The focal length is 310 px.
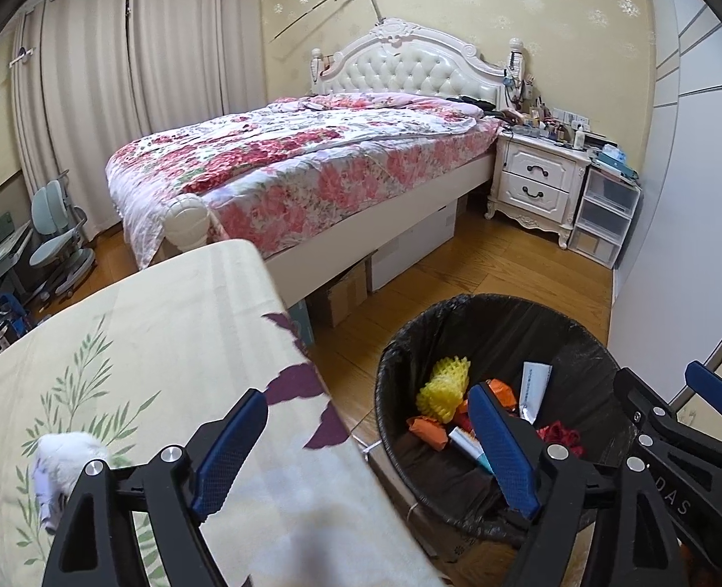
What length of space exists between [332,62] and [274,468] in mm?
3016

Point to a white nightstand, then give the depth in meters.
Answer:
(536, 179), 1.383 meters

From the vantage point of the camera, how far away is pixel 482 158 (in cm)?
140.6

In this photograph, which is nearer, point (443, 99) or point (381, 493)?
point (381, 493)

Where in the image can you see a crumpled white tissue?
[63,464]

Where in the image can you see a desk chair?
(59, 239)

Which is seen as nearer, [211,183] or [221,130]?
[211,183]

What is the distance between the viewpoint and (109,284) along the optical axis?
1.44 m

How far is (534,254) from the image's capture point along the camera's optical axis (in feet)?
4.69

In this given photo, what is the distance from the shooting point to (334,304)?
3.354 feet

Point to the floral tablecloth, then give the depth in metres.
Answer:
(163,334), 0.213 metres

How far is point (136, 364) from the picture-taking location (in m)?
0.19

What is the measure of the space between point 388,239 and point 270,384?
3.039 feet

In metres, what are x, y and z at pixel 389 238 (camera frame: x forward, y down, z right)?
(1.064, -0.194, 0.101)

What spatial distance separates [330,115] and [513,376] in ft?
4.12

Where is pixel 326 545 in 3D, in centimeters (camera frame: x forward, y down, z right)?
(10.7, 11.8, -1.7)

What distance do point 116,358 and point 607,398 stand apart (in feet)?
1.56

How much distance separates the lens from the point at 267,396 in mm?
174

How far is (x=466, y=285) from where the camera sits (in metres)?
1.25

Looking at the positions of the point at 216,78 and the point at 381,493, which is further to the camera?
the point at 216,78

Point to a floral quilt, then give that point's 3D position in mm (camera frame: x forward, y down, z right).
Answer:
(287, 165), at (643, -293, -167)

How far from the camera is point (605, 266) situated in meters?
1.35

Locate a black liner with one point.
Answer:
(486, 325)
